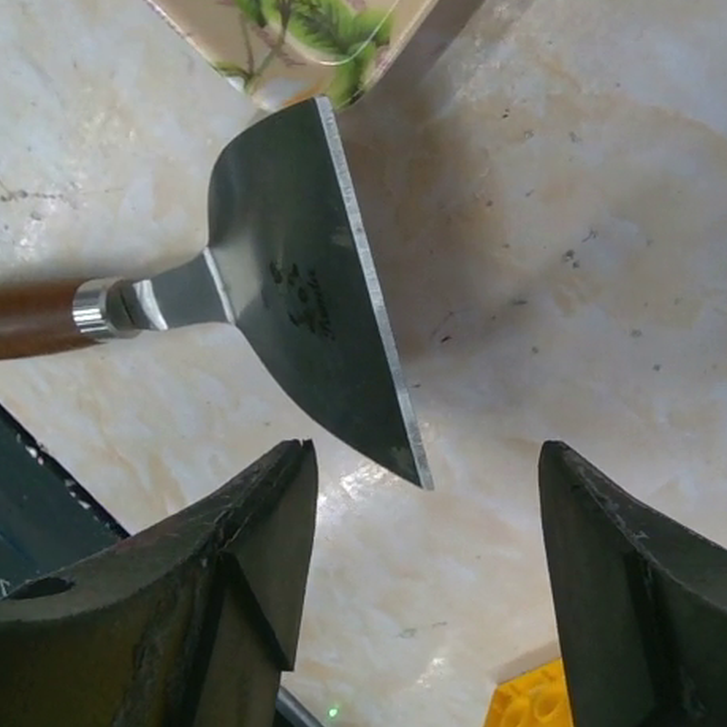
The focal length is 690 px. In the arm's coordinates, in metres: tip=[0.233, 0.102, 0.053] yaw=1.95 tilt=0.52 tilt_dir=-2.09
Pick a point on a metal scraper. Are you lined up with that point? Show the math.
Metal scraper: at (279, 279)
Going straight down, the gripper lands at: (478, 370)
Gap right in the image ~ -0.048 m
Gap up in the image ~ 0.026 m
Image right, in the arm's axes = (cos(yaw), sin(yaw)) = (cos(1.95), sin(1.95)) = (-0.370, 0.929)
Image up, in the arm's axes = (-sin(yaw), cos(yaw)) = (-0.929, -0.370)
Move = gap right * image right + gap up * image up = -0.048 * (-0.370, 0.929) + 0.026 * (-0.929, -0.370) = (-0.006, -0.054) m
Goal = tip + move = (0.233, 0.102) + (-0.006, -0.054) = (0.227, 0.048) m
Distance to move = sqrt((-0.006)**2 + (-0.054)**2) = 0.054 m
Lined up (within 0.02 m)? 0.054 >= 0.02, so no
